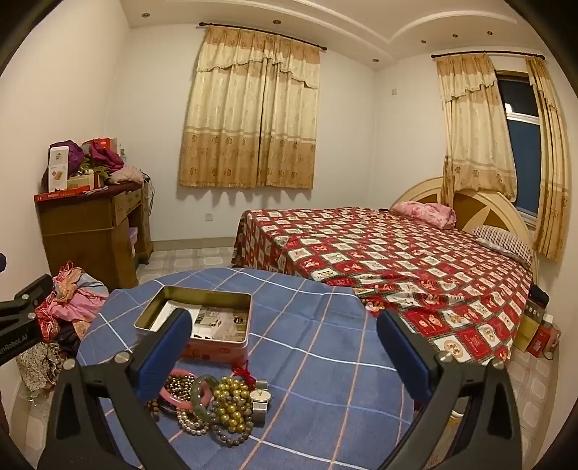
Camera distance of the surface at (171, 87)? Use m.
1.67 metres, roughly.
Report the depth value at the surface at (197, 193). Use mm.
I'd say 2228 millimetres.
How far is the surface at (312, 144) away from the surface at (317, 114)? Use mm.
Close to 431 millimetres.
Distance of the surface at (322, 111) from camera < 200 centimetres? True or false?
false
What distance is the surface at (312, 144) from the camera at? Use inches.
Looks like 96 inches.
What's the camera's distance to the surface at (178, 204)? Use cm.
About 218 centimetres from the camera.
